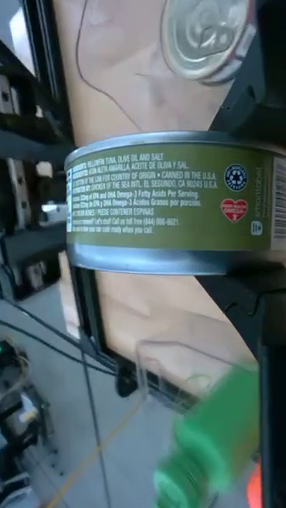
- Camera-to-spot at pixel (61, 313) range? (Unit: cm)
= 269.2
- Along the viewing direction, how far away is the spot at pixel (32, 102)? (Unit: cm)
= 23.0
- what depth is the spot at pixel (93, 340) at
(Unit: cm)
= 64.6
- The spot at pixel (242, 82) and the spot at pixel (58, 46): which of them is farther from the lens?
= spot at pixel (58, 46)
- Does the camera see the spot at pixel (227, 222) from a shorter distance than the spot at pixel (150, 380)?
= Yes.
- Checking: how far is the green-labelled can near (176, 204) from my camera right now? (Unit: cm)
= 7.3
